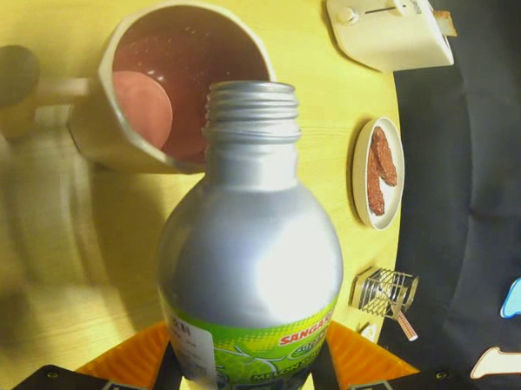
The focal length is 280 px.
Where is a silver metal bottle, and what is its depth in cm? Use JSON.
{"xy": [250, 248], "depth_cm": 7.4}
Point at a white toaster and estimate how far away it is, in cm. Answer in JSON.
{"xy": [391, 25], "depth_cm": 26.8}
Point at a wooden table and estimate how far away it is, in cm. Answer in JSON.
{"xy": [14, 248], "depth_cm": 14.6}
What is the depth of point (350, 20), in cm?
30.1
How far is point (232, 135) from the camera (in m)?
0.076
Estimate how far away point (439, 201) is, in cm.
56.1
